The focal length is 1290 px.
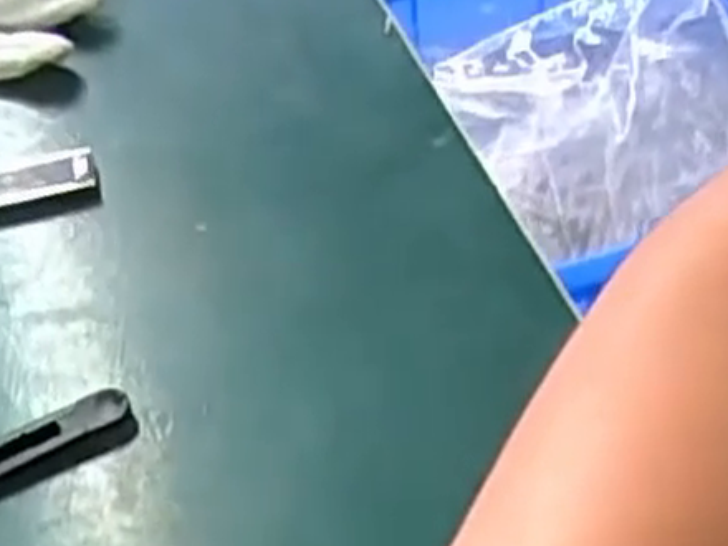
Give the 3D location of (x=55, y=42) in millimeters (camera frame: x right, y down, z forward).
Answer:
(-104, -77, 422)

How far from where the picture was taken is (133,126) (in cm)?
42.2

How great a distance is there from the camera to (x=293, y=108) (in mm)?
421

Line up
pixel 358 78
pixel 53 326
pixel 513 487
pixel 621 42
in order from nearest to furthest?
pixel 513 487
pixel 53 326
pixel 358 78
pixel 621 42

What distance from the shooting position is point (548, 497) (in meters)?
0.266

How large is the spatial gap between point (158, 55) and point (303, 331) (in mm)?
129

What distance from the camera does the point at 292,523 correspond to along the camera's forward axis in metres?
0.323

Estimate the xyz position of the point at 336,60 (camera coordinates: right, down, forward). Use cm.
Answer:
(-0.9, -7.2, 42.9)

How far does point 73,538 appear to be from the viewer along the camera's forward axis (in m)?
0.324

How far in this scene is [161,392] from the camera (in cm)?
34.5

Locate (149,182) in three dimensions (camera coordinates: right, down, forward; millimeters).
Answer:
(-68, -28, 403)

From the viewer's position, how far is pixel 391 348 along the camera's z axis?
0.351m

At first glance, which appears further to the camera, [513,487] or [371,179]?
[371,179]

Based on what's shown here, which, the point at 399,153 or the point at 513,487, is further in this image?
the point at 399,153

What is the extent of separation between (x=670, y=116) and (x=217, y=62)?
16.44 inches

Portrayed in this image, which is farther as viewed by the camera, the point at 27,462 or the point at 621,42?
the point at 621,42

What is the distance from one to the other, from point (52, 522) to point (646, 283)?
0.158 meters

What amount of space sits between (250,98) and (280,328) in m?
0.099

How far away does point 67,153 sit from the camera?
39.8 centimetres

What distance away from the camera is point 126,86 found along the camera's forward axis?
0.434 m

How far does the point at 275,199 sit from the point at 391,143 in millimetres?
43

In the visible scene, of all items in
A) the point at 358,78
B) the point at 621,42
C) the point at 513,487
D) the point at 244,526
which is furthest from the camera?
the point at 621,42

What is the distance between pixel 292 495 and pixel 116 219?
11.3 cm
